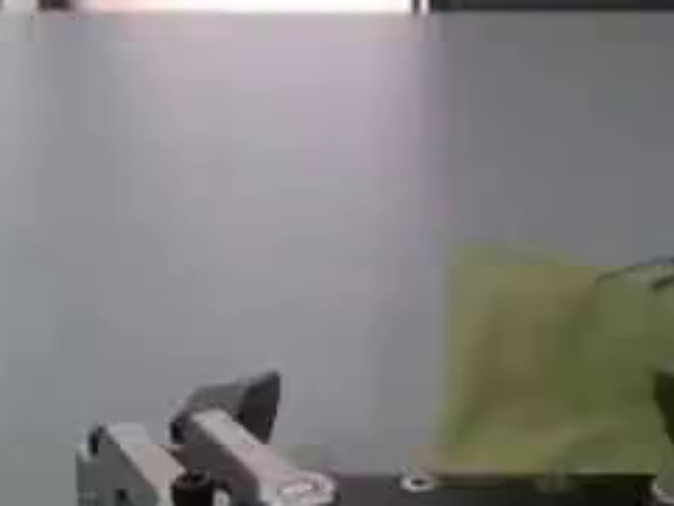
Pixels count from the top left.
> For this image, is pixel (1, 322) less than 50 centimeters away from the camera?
yep
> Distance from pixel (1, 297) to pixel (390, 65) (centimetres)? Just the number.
26.2
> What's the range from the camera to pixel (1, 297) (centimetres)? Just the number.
30.6
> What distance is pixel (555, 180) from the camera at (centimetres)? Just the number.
36.9
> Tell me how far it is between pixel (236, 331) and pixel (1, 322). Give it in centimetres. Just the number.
7.2
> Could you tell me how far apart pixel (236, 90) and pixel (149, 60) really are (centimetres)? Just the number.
7.2
